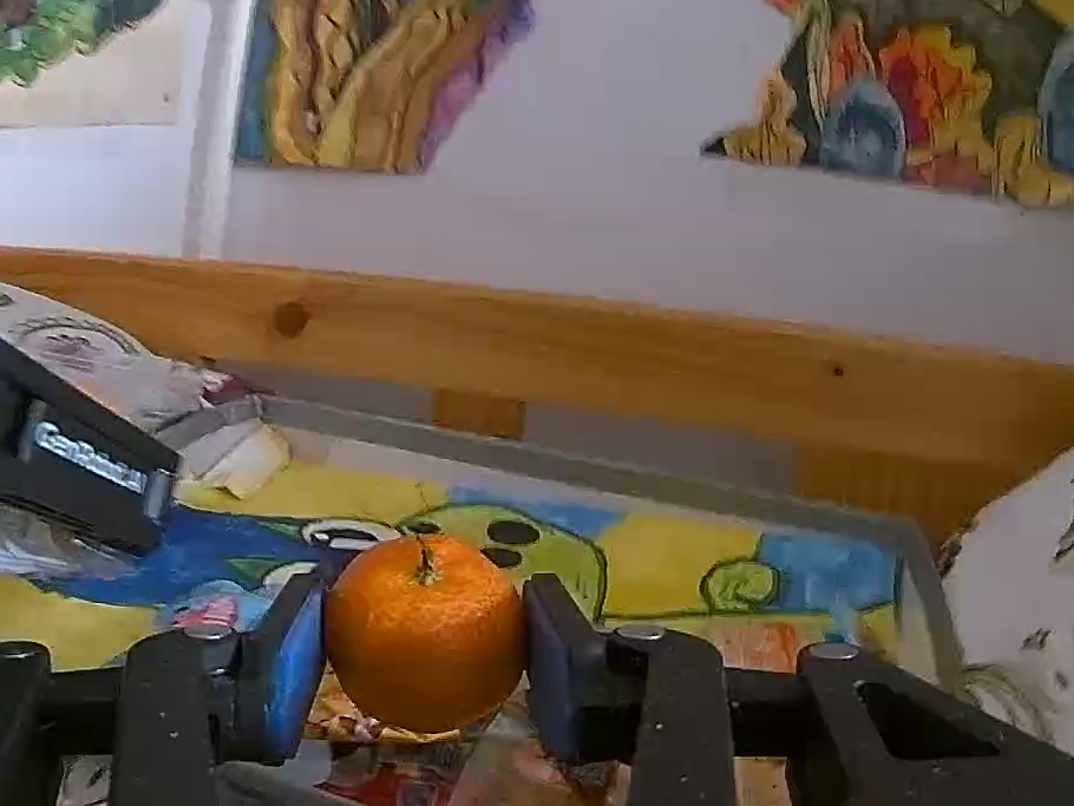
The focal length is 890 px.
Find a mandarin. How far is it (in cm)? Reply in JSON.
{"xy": [424, 634], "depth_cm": 11.5}
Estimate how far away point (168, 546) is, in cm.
37.8
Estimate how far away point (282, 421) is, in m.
0.483
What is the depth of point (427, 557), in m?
0.122
